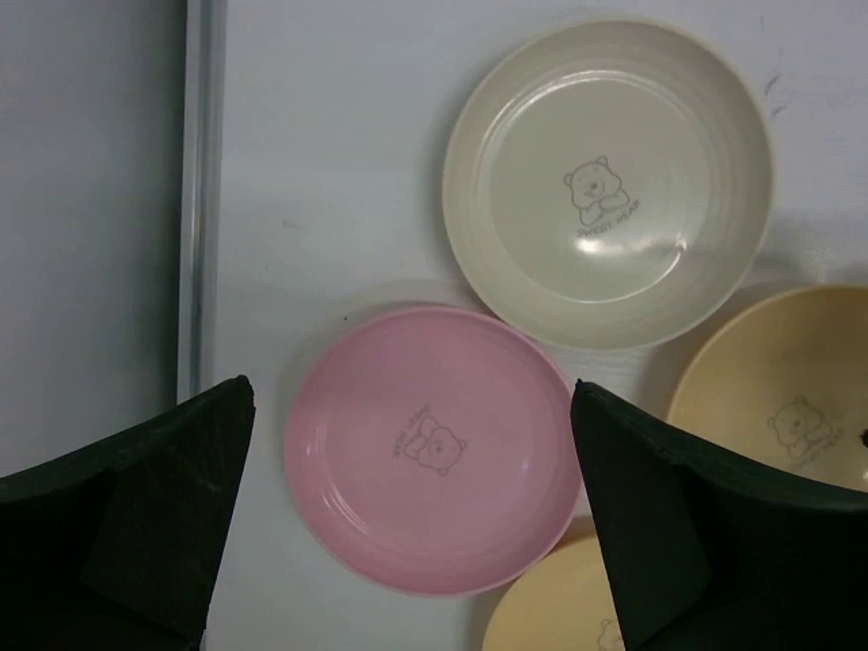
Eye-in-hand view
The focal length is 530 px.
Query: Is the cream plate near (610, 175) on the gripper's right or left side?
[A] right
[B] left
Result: [A]
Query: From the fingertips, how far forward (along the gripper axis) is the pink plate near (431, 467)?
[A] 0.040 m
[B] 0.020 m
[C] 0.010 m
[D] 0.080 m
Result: [D]
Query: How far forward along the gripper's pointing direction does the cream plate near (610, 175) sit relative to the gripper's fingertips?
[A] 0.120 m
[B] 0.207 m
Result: [B]
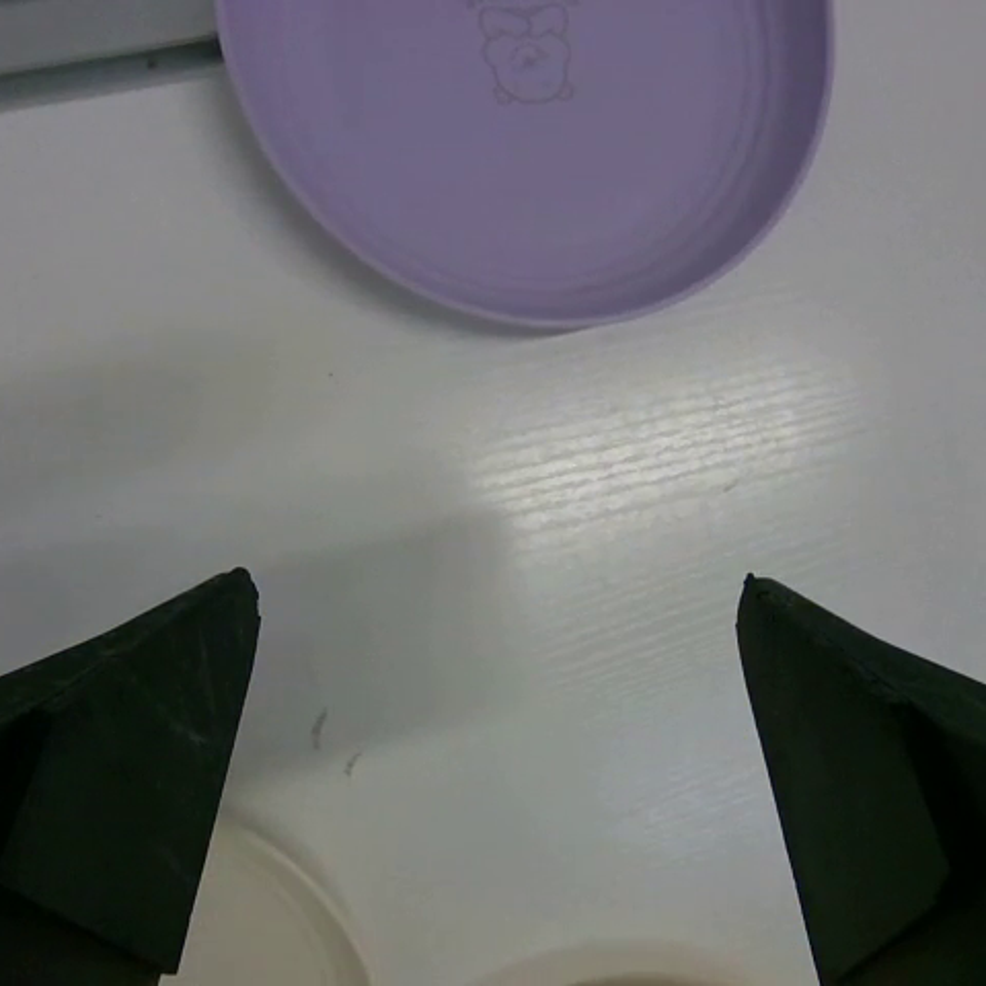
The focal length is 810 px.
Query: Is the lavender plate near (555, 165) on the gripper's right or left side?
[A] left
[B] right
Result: [B]
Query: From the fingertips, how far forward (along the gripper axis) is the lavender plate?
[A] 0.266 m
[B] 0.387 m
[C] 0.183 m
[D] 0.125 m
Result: [C]
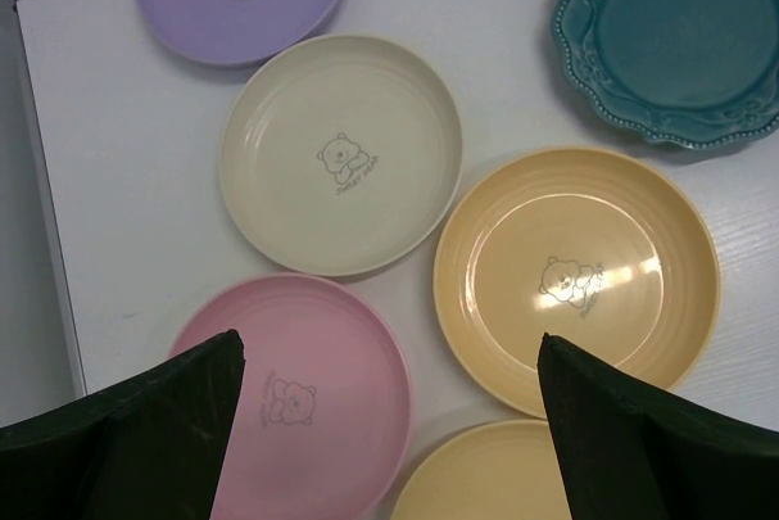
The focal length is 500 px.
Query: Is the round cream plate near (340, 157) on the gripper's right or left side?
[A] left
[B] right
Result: [A]
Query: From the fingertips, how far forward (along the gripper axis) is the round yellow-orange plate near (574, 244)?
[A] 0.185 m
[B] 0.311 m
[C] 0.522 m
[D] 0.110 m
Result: [A]
